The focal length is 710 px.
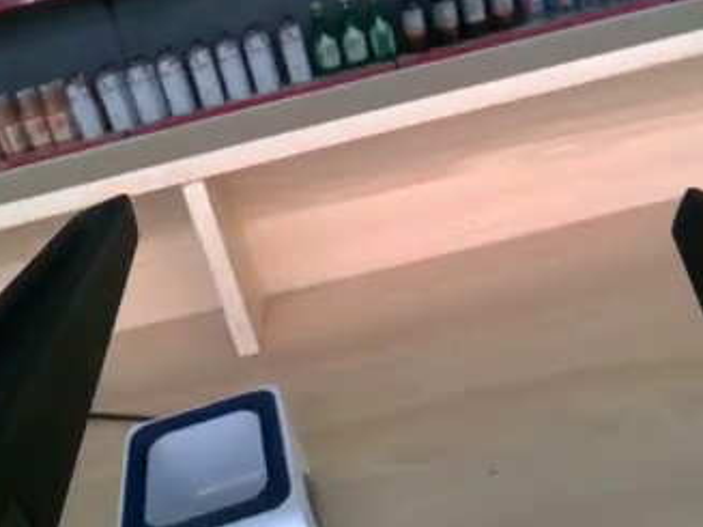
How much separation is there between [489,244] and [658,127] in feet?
0.544

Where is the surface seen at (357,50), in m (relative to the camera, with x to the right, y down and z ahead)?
(0.017, -0.574, 1.892)

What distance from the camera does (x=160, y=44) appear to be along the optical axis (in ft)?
6.613

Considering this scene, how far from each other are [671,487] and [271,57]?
1.775 meters

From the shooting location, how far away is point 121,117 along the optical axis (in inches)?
75.93

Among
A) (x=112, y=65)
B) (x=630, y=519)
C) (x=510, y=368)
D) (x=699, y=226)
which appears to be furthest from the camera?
(x=112, y=65)

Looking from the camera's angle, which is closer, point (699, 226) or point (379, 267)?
point (699, 226)

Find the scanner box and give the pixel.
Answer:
(220, 502)

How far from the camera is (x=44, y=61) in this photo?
1.999 metres

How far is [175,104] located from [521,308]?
1632 mm

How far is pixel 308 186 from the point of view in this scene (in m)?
0.567

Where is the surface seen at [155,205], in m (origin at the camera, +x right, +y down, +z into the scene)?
(-0.161, -0.047, 0.580)

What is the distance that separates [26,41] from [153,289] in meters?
1.673

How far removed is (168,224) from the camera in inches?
23.16

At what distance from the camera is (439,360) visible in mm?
469

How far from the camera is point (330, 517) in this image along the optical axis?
0.374 m

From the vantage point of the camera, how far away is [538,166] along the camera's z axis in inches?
22.65

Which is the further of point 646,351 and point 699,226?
point 646,351
